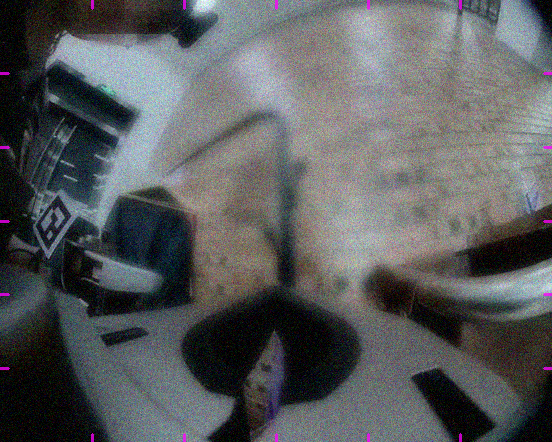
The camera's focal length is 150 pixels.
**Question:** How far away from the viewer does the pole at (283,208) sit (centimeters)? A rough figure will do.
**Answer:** 30

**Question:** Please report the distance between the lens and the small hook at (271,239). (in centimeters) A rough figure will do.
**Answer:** 30

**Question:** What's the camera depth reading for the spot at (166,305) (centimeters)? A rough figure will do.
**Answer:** 58

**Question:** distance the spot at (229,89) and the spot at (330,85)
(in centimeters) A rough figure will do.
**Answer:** 108

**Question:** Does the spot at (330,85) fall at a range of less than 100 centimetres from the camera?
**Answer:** Yes.

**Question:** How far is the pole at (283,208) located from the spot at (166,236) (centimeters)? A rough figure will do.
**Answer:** 71

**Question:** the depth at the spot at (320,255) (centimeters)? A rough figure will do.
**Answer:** 46

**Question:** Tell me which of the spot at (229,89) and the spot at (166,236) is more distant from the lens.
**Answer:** spot at (229,89)

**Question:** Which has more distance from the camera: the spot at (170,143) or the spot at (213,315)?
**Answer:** spot at (170,143)

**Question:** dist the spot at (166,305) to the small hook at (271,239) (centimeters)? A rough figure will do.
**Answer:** 71

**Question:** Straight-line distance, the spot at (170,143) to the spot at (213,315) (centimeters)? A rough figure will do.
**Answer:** 218

